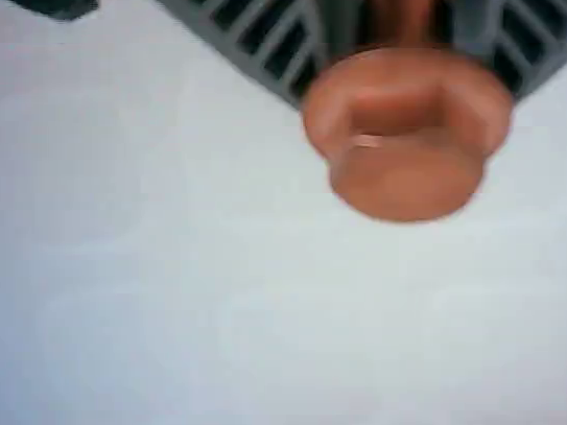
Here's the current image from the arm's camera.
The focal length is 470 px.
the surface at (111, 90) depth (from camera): 35.0 centimetres
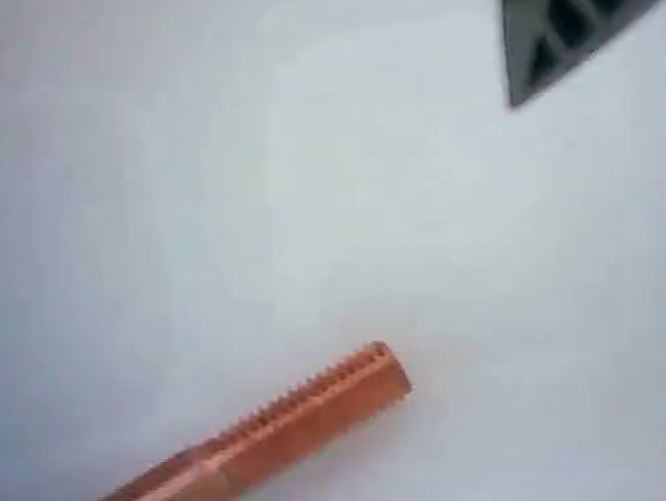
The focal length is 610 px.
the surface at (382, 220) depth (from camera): 20.7 centimetres
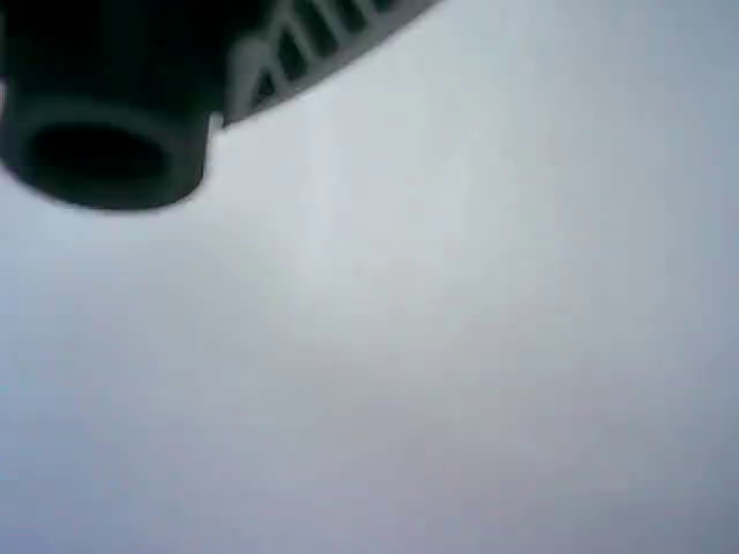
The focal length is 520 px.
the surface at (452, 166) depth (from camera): 17.1 centimetres
